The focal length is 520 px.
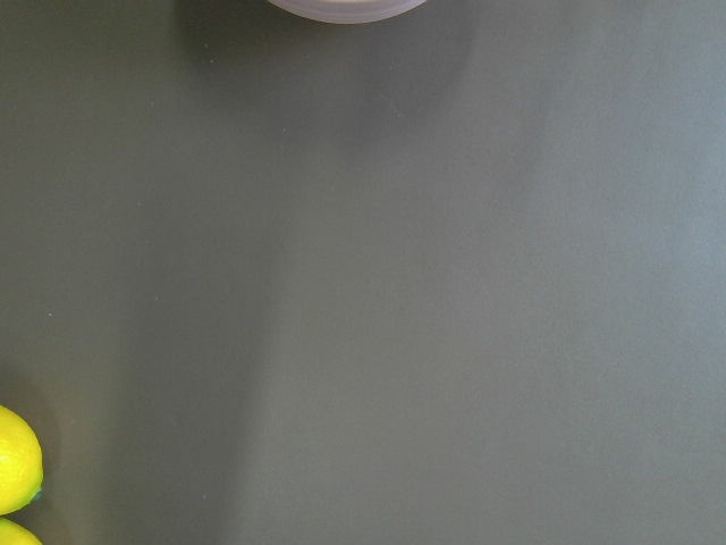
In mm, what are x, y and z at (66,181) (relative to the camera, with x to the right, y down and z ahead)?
(-200, -60, 352)

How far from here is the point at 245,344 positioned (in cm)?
36.0

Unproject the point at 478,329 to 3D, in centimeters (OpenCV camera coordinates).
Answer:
(8.0, 4.1, 36.8)

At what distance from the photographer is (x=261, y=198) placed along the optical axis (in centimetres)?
35.9

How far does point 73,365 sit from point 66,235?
0.287ft

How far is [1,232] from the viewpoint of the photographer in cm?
35.0

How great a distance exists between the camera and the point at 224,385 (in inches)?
14.17

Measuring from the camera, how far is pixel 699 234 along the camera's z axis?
0.374 meters

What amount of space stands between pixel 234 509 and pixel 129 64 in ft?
1.021

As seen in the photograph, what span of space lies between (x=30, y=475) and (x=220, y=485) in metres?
0.117

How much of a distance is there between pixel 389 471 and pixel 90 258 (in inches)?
9.91

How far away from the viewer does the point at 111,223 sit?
1.162 ft

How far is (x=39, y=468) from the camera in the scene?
335 millimetres

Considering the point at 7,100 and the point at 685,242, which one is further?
the point at 685,242

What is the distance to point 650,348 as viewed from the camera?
0.374 meters

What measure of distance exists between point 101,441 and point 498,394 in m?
0.275

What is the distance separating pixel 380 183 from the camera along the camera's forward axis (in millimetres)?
363

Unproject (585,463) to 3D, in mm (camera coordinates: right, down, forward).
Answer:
(157, 137, 373)

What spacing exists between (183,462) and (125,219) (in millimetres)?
170
